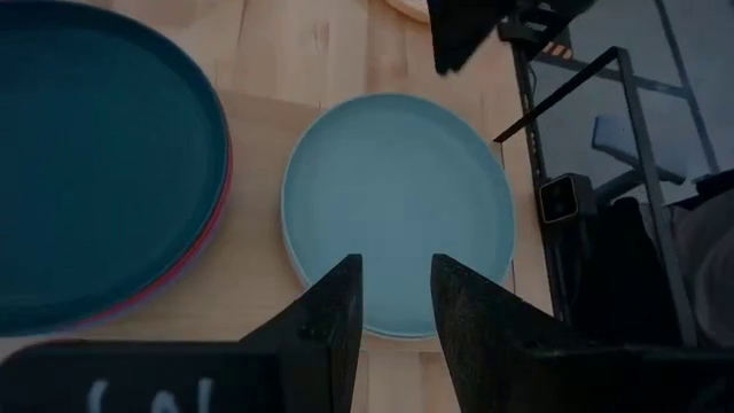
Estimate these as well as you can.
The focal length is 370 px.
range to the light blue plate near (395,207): 32.5 cm
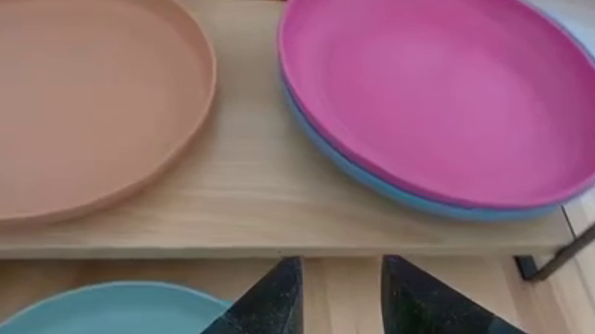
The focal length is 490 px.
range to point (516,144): 27.3 cm
